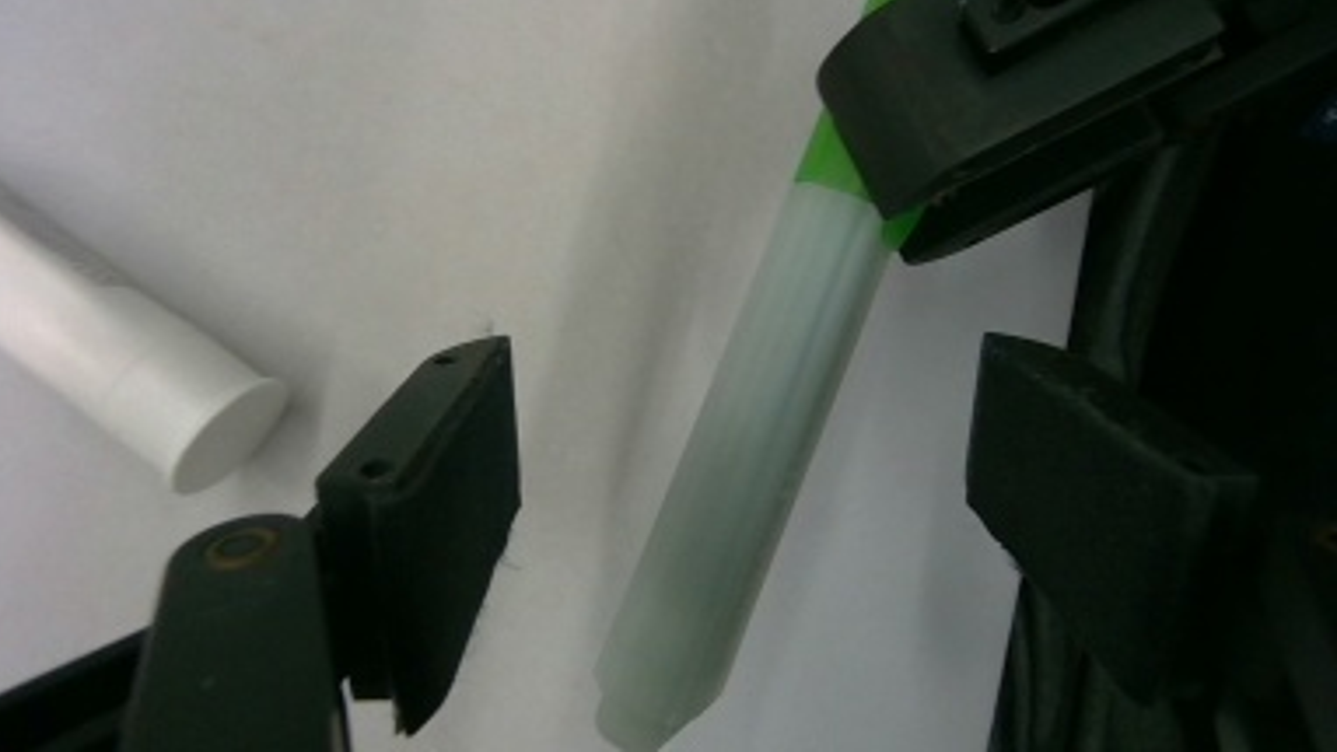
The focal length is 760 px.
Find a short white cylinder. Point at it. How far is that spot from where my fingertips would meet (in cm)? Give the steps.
Where the fingertips would meet: pixel (750, 383), depth ~ 11.4 cm
Short white cylinder: pixel (110, 348), depth ~ 13.8 cm
Forward = object depth - fingertip depth = 13.8 - 11.4 = 2.4 cm
Right of the fingertips ~ -11.5 cm
Down from the fingertips ~ -0.5 cm
Distance = sqrt(forward**2 + right**2 + down**2) = sqrt(2.4**2 + (-11.5)**2 + (-0.5)**2) = 11.8 cm
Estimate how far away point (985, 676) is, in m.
0.165
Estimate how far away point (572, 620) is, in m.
0.161
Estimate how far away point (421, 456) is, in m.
0.069
